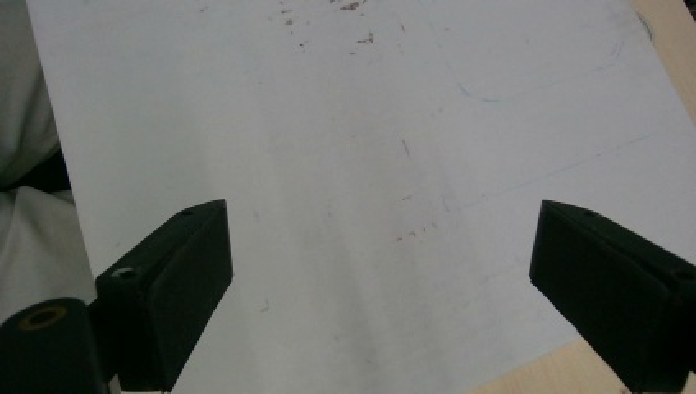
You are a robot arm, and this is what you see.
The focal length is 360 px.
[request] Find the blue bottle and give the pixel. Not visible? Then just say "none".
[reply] none
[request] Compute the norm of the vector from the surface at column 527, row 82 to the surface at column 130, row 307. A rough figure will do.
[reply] 33 cm
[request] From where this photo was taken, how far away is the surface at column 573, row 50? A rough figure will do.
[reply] 32 cm
